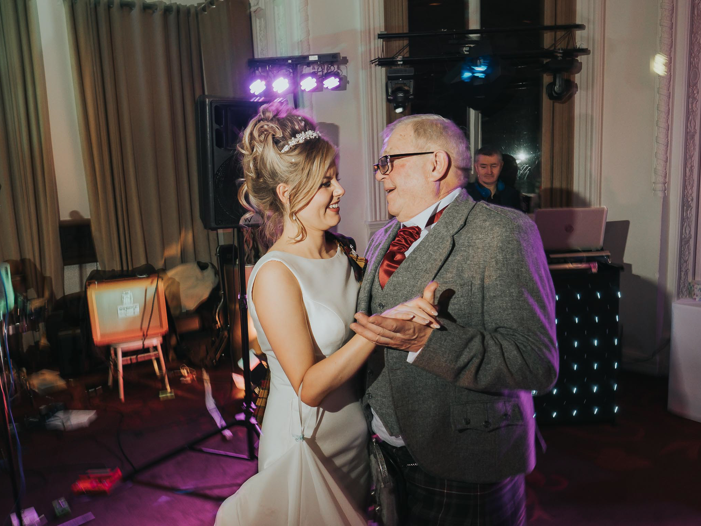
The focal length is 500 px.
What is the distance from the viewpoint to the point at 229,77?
5343 millimetres

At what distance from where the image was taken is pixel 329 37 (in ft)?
14.6

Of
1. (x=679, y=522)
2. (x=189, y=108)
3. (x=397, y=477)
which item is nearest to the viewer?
(x=397, y=477)

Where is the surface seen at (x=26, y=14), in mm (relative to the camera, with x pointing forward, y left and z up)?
(4367, 2878, 2208)

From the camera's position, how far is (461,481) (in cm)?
128

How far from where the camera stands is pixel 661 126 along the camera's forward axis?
4138 mm

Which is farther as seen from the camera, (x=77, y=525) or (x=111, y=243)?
(x=111, y=243)

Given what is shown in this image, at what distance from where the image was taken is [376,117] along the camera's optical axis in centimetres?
455

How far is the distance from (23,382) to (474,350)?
4.44 meters

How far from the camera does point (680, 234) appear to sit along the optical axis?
4.17 meters

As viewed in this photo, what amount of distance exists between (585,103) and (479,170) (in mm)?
1295

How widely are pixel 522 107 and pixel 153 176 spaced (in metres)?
3.76

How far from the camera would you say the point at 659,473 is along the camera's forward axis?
9.41 feet

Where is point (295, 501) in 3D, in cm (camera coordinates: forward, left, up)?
(126, 14, -60)

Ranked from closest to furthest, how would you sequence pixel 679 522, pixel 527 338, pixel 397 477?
pixel 527 338
pixel 397 477
pixel 679 522

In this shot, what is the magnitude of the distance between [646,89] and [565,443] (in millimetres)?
2999

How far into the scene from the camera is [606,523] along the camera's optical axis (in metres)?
2.45

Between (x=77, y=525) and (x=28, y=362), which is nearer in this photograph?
(x=77, y=525)

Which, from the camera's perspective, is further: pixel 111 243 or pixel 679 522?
pixel 111 243

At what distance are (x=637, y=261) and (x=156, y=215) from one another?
4.56 m

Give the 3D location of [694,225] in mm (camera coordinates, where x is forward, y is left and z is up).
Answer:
(4157, -2796, 302)

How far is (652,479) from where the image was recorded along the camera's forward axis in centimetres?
281

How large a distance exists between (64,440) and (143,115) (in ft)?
10.3
